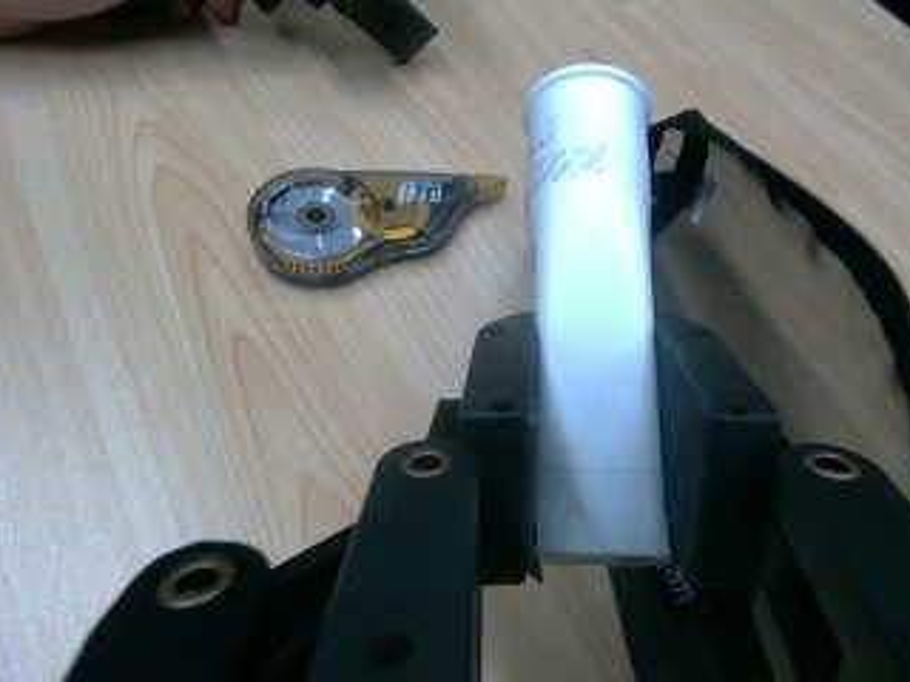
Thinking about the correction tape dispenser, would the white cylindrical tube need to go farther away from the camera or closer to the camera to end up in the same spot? Farther
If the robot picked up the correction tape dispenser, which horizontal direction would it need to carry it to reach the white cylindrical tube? Right
